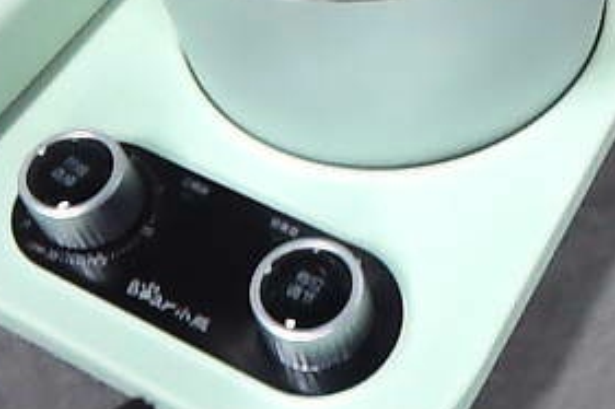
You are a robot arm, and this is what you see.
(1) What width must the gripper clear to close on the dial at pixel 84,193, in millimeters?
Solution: It measures about 33 mm.
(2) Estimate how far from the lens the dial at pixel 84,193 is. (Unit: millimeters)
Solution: The dial at pixel 84,193 sits about 297 mm away.
